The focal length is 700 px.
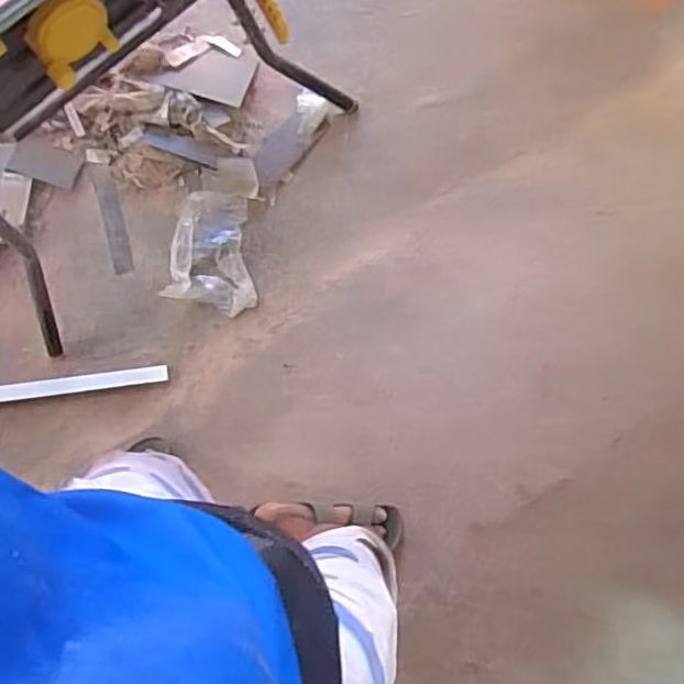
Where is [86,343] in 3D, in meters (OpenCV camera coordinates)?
(-0.539, 0.003, 1.485)

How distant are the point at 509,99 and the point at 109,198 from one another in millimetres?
918

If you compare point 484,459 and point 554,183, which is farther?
point 554,183

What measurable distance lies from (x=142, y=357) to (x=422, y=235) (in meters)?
0.65

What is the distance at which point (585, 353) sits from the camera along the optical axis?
140.2 cm

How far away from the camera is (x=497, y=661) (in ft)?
4.30

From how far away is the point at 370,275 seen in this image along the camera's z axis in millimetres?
1508

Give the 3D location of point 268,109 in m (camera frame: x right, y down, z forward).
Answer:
(-0.161, -0.513, 1.554)

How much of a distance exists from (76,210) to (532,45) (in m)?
1.09

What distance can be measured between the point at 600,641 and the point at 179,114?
1334 millimetres

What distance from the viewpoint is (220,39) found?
1.57 metres

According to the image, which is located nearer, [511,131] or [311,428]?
[311,428]

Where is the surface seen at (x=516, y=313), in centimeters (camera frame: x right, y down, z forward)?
(35.7, -5.7, 144.4)

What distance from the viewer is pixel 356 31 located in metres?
1.58

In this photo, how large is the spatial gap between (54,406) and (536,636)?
1.05 meters

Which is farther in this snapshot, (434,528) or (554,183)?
(554,183)

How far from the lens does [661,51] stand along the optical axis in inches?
64.06

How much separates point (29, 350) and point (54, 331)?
72 millimetres

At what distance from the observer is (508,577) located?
1.33 m

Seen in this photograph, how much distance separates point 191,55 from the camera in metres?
1.53

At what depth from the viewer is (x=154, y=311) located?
1504 mm
